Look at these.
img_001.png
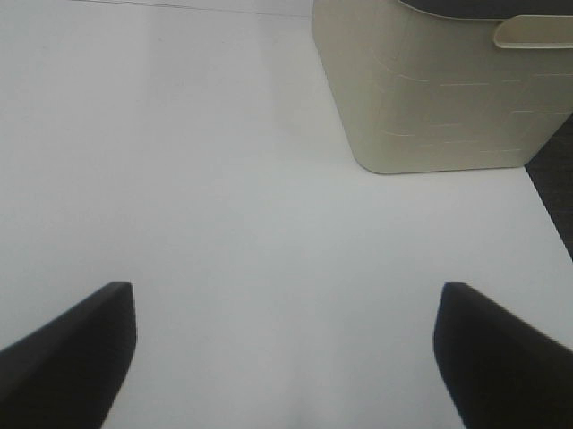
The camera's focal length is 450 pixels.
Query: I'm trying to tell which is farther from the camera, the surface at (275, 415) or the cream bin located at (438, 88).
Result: The cream bin located at (438, 88)
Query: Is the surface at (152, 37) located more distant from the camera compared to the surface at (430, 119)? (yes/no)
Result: Yes
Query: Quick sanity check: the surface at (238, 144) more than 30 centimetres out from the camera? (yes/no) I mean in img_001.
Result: Yes
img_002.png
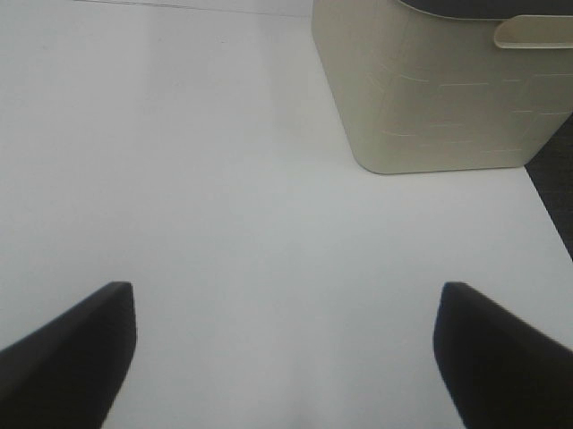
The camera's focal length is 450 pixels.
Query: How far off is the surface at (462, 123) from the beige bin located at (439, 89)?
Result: 5.7 centimetres
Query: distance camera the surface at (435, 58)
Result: 35.9 centimetres
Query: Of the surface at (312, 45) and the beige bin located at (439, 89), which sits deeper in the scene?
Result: The surface at (312, 45)
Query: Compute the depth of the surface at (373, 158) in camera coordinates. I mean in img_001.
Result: 46.4 centimetres
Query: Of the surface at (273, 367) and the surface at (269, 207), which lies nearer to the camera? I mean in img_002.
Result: The surface at (273, 367)
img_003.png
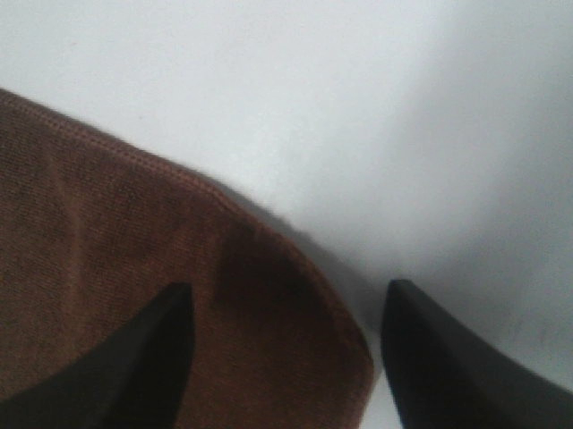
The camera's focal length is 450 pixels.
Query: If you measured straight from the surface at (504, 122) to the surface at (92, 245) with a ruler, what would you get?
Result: 13.3 centimetres
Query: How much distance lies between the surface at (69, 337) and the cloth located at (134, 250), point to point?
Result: 4.3 centimetres
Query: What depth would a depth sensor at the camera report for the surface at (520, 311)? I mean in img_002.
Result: 39.0 centimetres
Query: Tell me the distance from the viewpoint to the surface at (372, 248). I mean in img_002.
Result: 42.1 centimetres
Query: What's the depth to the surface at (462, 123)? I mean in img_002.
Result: 42.5 centimetres
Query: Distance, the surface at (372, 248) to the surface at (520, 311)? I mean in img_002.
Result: 13.5 centimetres
